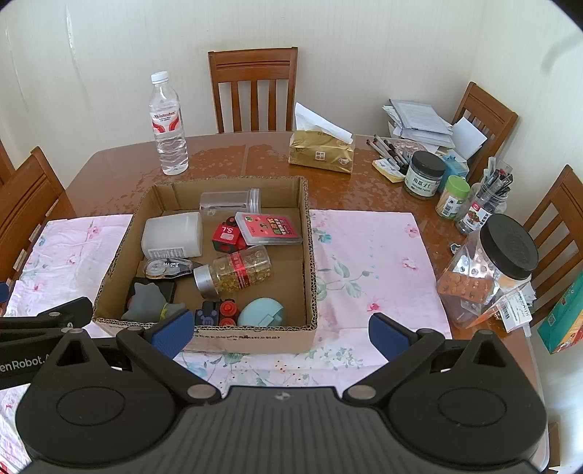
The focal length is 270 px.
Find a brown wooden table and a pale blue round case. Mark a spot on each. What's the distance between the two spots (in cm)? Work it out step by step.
Brown wooden table: at (226, 160), depth ~ 56.3 cm
Pale blue round case: at (262, 312), depth ~ 30.3 cm
Gap across the image ~ 28.3 cm
Depth gap = 56.3 - 30.3 = 26.0 cm
Distance = sqrt(gap across the image**2 + depth gap**2) = sqrt(28.3**2 + 26.0**2) = 38.4 cm
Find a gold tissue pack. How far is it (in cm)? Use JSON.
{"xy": [323, 153], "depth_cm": 51.1}
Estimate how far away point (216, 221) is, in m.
0.429
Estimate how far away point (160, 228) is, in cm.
35.6
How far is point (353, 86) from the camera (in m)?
1.100
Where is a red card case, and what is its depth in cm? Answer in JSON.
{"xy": [270, 228], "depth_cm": 37.2}
